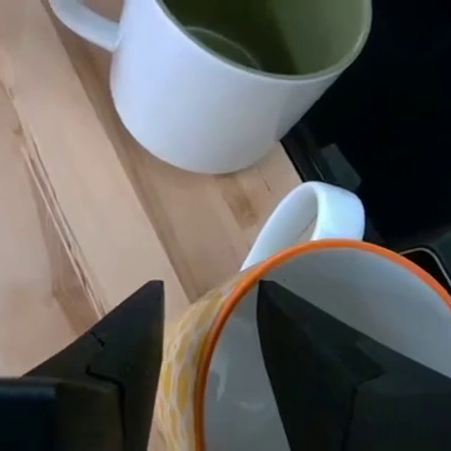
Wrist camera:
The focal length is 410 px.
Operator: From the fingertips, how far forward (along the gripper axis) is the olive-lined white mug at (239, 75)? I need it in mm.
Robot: roughly 58 millimeters
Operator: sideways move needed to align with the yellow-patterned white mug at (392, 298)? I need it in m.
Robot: 0.052 meters to the right
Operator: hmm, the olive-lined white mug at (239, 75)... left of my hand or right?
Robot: right
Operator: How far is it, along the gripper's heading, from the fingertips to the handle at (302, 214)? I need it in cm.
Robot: roughly 4.7 centimeters
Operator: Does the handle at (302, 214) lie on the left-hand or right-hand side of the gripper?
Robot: right
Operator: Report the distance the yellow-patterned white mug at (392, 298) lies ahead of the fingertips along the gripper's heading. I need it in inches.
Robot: roughly 0.3 inches
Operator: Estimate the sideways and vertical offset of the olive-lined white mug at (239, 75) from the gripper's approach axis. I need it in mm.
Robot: 11 millimeters to the right and 58 millimeters up
